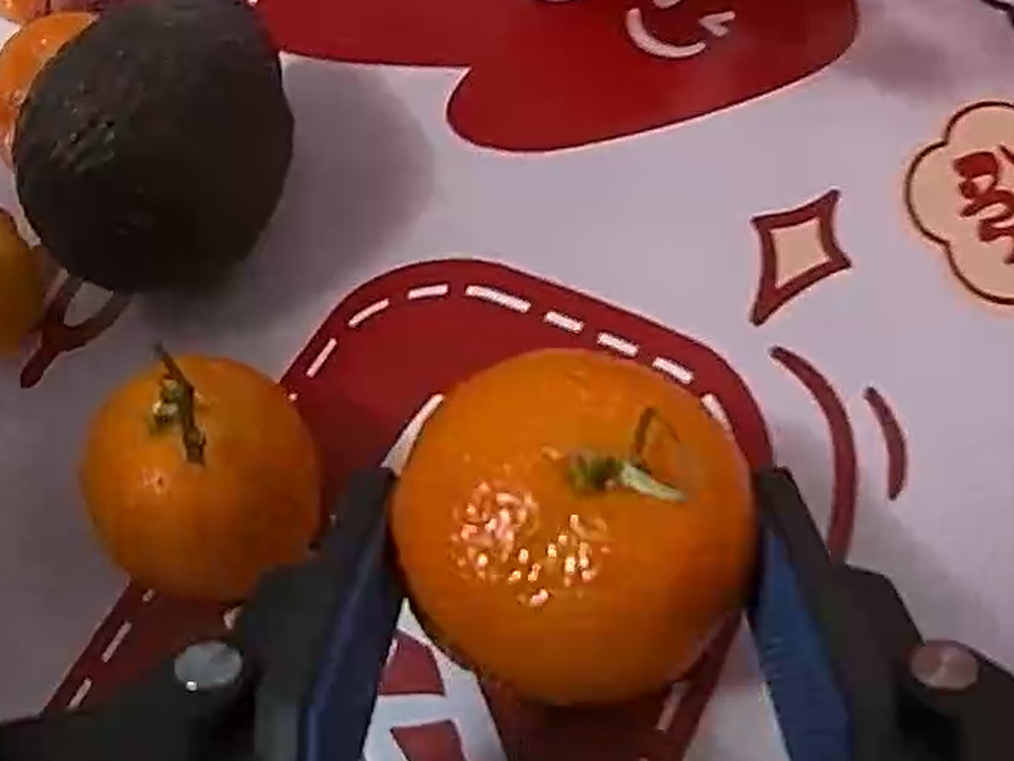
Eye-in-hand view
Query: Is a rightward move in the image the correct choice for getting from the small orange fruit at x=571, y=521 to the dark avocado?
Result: no
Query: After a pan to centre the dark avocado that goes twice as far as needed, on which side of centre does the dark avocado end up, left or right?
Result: right
